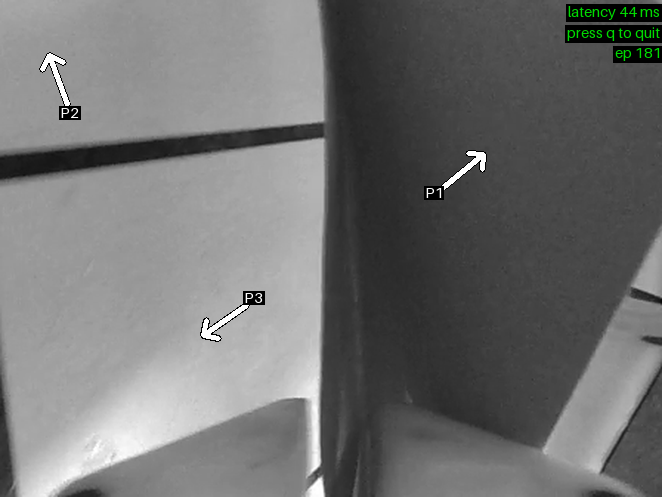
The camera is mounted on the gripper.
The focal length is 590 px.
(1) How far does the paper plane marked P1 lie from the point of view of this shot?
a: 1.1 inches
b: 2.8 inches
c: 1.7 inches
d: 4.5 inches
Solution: b
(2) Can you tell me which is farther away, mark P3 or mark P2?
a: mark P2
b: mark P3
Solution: b
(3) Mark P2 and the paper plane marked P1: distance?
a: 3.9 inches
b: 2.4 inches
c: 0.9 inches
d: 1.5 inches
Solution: b
